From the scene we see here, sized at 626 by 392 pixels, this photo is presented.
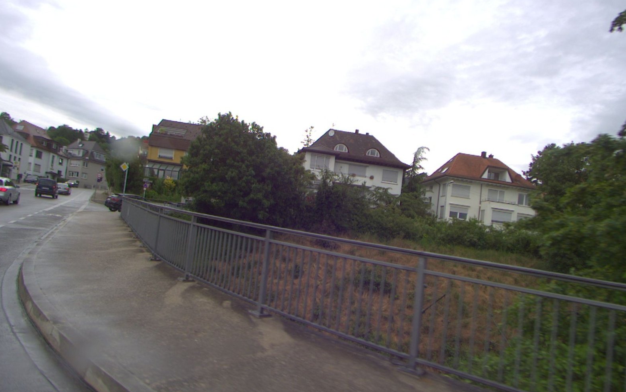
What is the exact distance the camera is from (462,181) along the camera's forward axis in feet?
192

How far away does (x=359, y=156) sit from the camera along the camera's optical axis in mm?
57480

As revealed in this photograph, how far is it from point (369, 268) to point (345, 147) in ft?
101

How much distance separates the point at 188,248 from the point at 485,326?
26.3 metres

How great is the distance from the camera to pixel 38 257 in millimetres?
7482

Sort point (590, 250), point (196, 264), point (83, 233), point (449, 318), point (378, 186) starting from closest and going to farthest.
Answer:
point (590, 250)
point (196, 264)
point (83, 233)
point (449, 318)
point (378, 186)

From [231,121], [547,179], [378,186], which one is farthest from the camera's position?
[378,186]

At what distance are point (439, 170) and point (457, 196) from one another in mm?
8265

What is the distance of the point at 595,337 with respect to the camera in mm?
4666

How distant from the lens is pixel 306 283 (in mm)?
28310

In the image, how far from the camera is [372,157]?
57.9 m

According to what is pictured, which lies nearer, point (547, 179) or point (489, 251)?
point (547, 179)

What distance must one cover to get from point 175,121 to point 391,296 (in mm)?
42048

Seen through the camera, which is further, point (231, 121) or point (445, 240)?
point (445, 240)

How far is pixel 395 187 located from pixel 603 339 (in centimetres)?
5345

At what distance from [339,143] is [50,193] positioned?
1410 inches

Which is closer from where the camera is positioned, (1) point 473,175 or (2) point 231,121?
(2) point 231,121

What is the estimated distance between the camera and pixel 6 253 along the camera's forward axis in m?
8.33

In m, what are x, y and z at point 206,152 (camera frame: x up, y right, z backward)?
(3.01, -7.75, -28.83)

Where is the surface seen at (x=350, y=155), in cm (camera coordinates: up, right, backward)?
(571, 543, -5761)

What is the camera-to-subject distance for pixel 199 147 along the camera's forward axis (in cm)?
2946

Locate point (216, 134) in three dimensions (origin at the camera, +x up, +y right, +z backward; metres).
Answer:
(4.37, -7.17, -29.65)

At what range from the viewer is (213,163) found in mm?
29660
